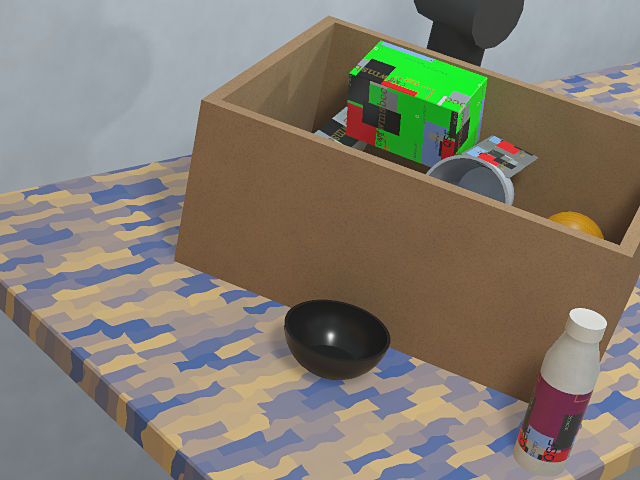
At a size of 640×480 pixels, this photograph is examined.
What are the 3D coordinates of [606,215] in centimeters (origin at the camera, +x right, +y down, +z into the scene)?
(29.8, -2.5, 142.0)

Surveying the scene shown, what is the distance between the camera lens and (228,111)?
121.1cm

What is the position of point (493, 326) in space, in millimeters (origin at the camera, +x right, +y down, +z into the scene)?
(152, 76, 1192)

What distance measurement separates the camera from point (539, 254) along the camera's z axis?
1147mm

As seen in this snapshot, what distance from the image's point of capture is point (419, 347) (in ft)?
4.036

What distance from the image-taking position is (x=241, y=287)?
1281 millimetres

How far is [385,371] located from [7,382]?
2.313ft

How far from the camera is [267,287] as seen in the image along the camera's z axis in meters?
1.269

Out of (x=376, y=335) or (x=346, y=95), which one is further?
(x=346, y=95)

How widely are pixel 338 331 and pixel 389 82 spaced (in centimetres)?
26.9

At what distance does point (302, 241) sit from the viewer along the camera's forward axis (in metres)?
1.234

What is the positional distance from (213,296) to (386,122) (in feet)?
0.849

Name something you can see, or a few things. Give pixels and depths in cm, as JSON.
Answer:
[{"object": "bowl", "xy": [335, 338], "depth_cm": 122.2}, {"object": "box", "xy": [414, 105], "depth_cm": 133.1}]

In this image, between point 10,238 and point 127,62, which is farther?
point 127,62

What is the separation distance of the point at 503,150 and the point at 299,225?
260mm

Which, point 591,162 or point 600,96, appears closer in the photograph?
point 591,162

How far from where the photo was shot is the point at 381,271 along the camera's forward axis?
1214 mm

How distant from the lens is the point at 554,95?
1.396 meters
